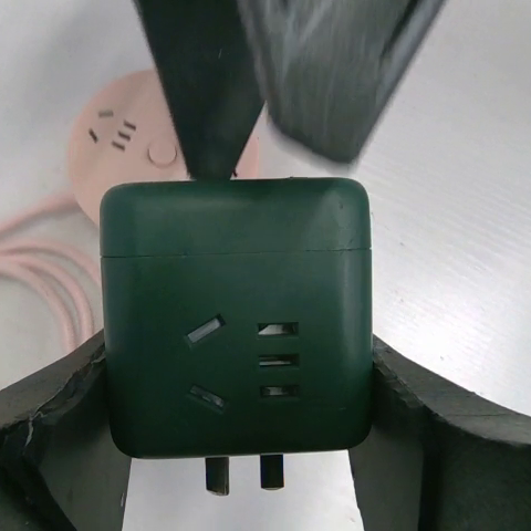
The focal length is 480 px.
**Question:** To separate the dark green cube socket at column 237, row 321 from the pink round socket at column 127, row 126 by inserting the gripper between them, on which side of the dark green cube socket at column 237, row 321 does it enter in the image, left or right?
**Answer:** Left.

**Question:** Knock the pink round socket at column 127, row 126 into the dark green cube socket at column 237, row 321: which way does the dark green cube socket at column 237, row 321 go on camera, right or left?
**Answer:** Right.

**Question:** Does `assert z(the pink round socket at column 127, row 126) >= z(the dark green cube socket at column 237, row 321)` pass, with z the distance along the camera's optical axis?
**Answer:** Yes.

